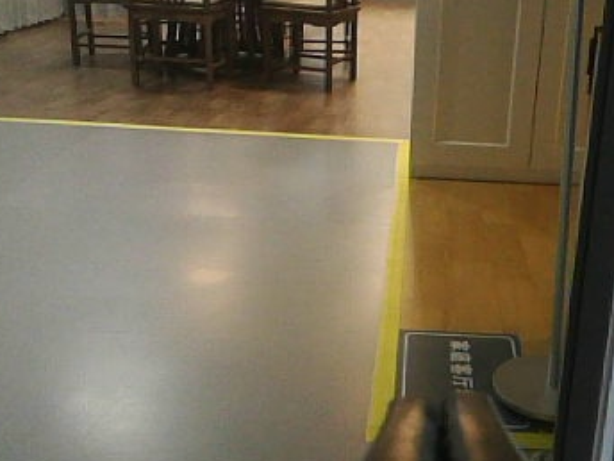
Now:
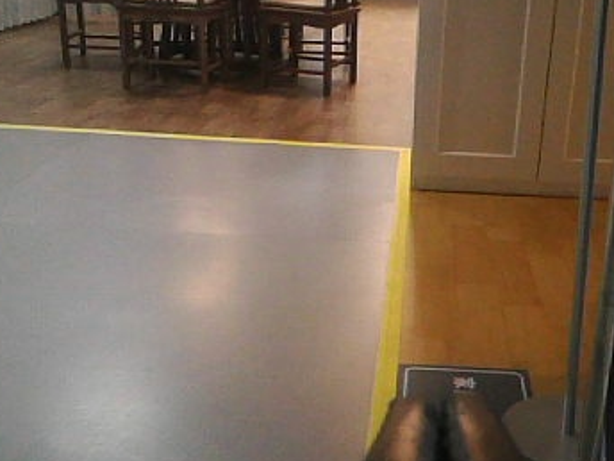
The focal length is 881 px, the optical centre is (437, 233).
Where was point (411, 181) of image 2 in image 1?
[409, 169]
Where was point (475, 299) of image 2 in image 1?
[469, 275]
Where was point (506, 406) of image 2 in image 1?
[496, 363]
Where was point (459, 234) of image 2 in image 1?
[455, 218]
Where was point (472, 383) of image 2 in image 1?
[466, 345]
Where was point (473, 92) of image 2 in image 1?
[468, 85]
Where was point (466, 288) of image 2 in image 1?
[461, 265]
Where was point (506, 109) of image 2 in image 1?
[499, 102]
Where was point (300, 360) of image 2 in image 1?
[308, 326]
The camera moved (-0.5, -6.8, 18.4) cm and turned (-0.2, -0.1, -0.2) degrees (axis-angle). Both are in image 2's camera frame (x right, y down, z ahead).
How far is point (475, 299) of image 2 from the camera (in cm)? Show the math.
Same point in image 1: (469, 275)
Lens distortion: small
Corrected for the turn = (469, 275) rotated by (0.2, 0.1, 0.2) degrees = (470, 272)
Parallax in y = 272 - 299 = -27 px
Pixels from centre = 272 - 233 = 39 px
Depth = (focal length * move down - pixels from centre * move ahead) / parallax = (881 * (-6.8) - 39 * 18.4) / (-27) = (-5990.8 - 717.6) / (-27) = -6708.4 / (-27) = 248.5 cm
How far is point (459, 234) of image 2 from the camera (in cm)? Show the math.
Same point in image 1: (455, 218)
Lens distortion: small
Corrected for the turn = (455, 218) rotated by (0.2, 0.1, 0.2) degrees = (457, 215)
Parallax in y = 215 - 234 = -19 px
Pixels from centre = 215 - 233 = -18 px
Depth = (focal length * move down - pixels from centre * move ahead) / parallax = (881 * (-6.8) - (-18) * 18.4) / (-19) = (-5990.8 - (-331.2)) / (-19) = -5659.6 / (-19) = 297.9 cm
